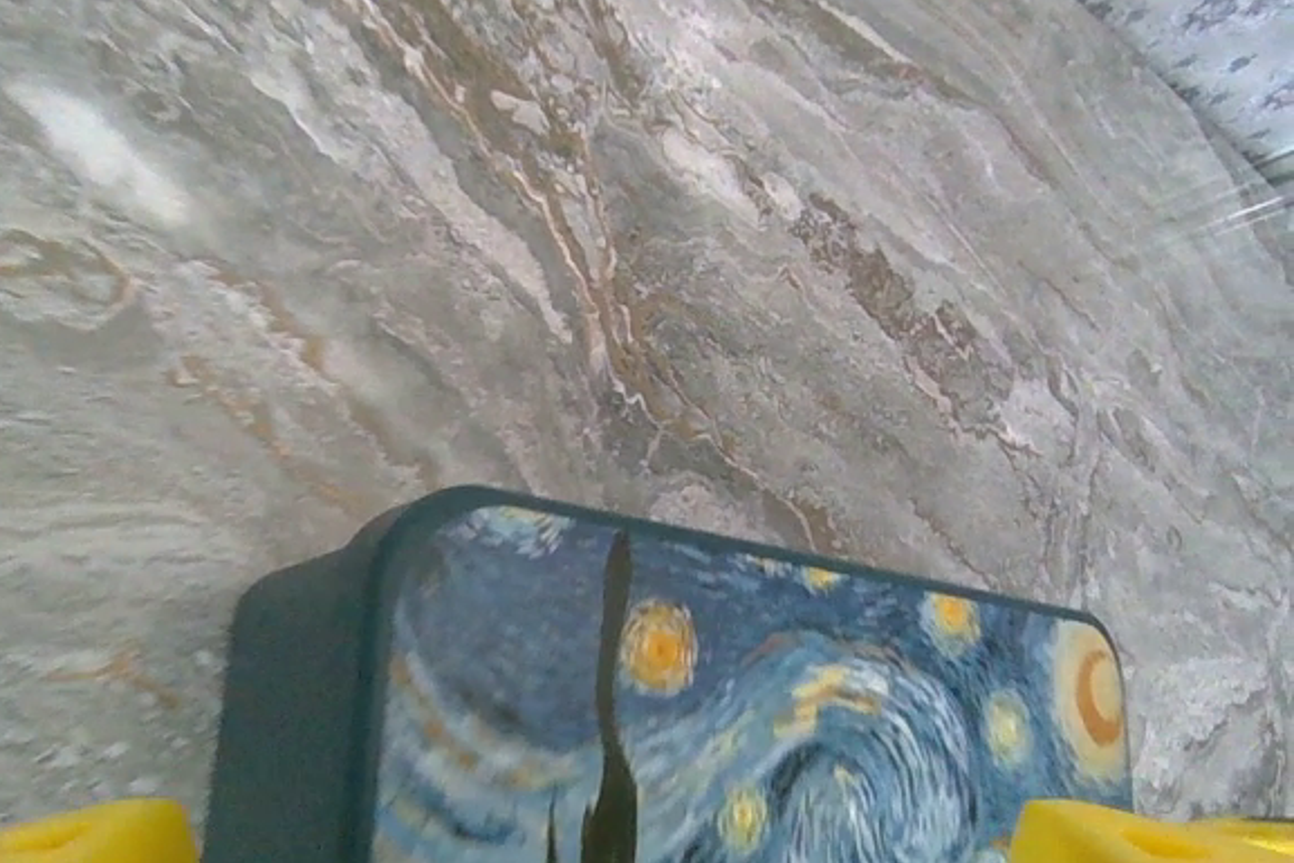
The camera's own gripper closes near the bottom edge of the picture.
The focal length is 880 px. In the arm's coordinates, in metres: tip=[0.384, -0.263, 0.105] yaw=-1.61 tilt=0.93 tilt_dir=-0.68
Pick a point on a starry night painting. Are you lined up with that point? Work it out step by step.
Starry night painting: at (703, 787)
Spot straight below the gripper: (517, 832)
Gap right in the picture ≈ 0.030 m
Gap up in the picture ≈ 0.004 m
Picture right, in the arm's axes = (cos(yaw), sin(yaw)) = (cos(-1.61), sin(-1.61)) = (-0.039, -0.999)
Picture up, in the arm's axes = (-sin(yaw), cos(yaw)) = (0.999, -0.039)
Move = gap right * picture right + gap up * picture up = 0.030 * (-0.039, -0.999) + 0.004 * (0.999, -0.039) = (0.003, -0.030) m
New position = tip + move = (0.384, -0.263) + (0.003, -0.030) = (0.387, -0.293) m
Distance to move = sqrt(0.003^2 + (-0.030)^2) = 0.030 m
Lined up (within 0.02 m)? 0.030 >= 0.02, so no
